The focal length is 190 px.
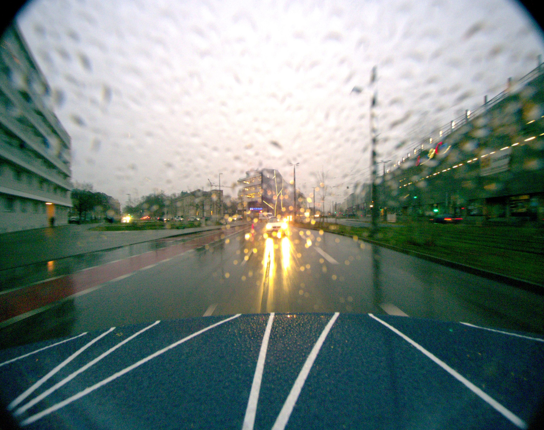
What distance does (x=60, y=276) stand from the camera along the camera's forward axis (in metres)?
5.97

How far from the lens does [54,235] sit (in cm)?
1749

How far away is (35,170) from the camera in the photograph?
71.6 ft

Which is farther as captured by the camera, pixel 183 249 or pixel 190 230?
pixel 190 230

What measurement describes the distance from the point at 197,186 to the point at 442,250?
30.3 meters

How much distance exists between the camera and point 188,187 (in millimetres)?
28528

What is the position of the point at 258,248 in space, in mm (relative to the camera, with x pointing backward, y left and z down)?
(-9861, 741, 1621)

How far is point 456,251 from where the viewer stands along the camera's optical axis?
7721 mm

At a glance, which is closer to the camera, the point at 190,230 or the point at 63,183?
the point at 190,230

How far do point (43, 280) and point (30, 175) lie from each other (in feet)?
91.8

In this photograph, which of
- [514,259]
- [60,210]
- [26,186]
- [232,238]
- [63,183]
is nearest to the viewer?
[514,259]

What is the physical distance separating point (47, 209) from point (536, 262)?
48269 millimetres

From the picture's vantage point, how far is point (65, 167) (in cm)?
3355

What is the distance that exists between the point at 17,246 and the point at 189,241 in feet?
30.2

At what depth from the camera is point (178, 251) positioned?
9928 mm

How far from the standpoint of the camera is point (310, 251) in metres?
8.55

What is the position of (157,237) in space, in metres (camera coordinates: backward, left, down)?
(-15.86, 9.56, 1.70)

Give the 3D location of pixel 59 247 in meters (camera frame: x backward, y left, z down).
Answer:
(-11.23, 12.53, 1.75)

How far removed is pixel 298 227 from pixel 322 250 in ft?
46.7

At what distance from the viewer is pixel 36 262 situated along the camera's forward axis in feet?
26.2

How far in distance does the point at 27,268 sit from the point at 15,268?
1.31 feet

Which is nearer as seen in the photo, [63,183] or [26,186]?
[26,186]

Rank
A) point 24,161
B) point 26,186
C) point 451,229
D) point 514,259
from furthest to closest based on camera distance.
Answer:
point 26,186 > point 24,161 > point 451,229 > point 514,259
